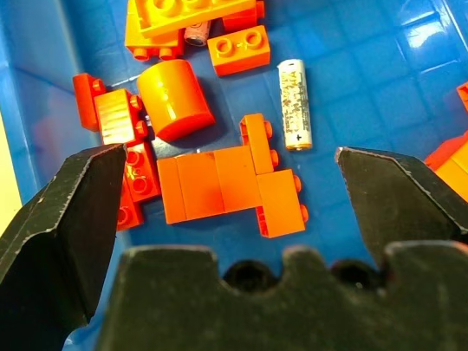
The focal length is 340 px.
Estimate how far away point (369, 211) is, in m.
0.087
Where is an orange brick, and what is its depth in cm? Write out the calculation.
Location: (243, 50)
Edge pixels: (212, 59), (269, 43)
Apparent size = sqrt((269 - 212)**2 + (59 - 43)**2) = 59 px
Actual size ~ 2.8 cm
Depth = focal length * actual size / apparent size = 340 * 2.8 / 59 = 16.1 cm
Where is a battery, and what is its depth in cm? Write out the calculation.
Location: (296, 120)
Edge pixels: (291, 60), (299, 149)
Apparent size = sqrt((299 - 291)**2 + (149 - 60)**2) = 89 px
Actual size ~ 4.3 cm
Depth = focal length * actual size / apparent size = 340 * 4.3 / 89 = 16.4 cm
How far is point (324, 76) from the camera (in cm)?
17.1
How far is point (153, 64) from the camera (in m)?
0.183
